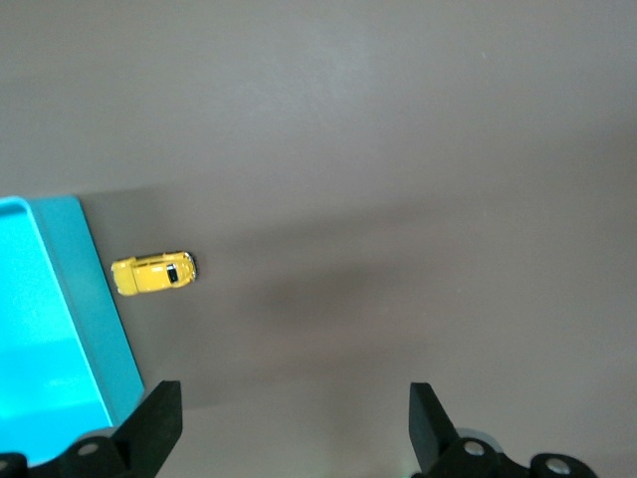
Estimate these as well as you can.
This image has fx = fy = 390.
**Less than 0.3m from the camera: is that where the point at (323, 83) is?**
no

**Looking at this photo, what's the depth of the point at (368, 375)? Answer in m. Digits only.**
0.575

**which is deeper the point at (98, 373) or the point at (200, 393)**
point at (200, 393)

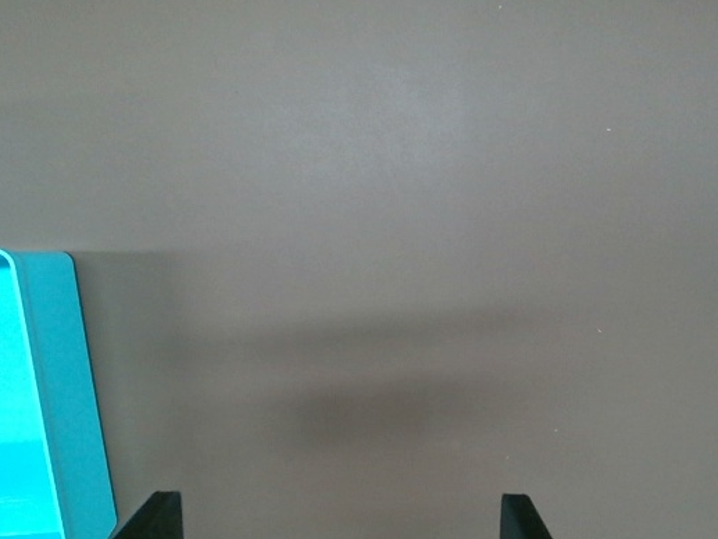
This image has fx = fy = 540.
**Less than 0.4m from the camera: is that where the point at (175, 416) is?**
no

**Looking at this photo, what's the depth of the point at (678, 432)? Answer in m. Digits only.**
0.544

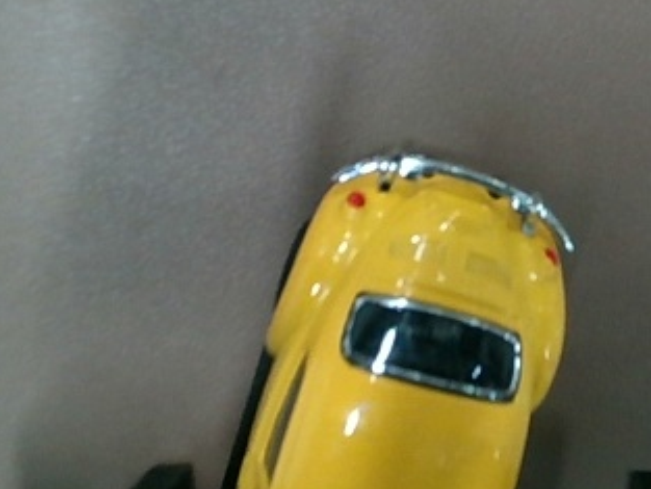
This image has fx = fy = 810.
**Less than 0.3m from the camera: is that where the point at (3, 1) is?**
yes

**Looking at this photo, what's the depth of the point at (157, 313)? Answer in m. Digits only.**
0.149

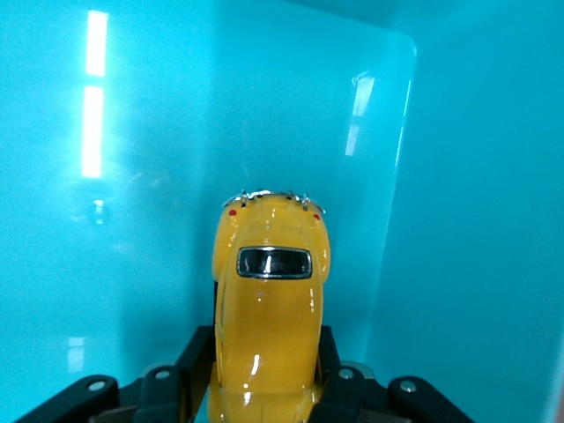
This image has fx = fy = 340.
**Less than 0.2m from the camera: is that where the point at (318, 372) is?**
yes

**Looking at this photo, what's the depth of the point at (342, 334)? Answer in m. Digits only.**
0.197

